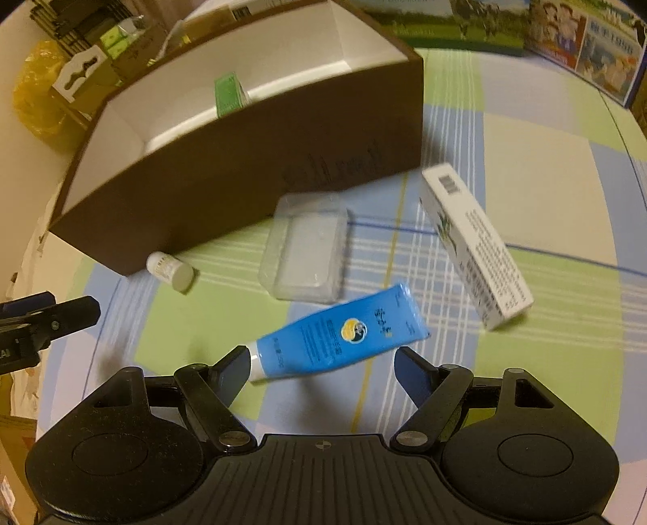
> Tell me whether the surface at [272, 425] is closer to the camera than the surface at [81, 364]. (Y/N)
Y
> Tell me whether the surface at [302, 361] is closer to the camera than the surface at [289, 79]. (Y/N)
Y
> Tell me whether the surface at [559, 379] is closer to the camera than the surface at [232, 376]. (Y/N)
N
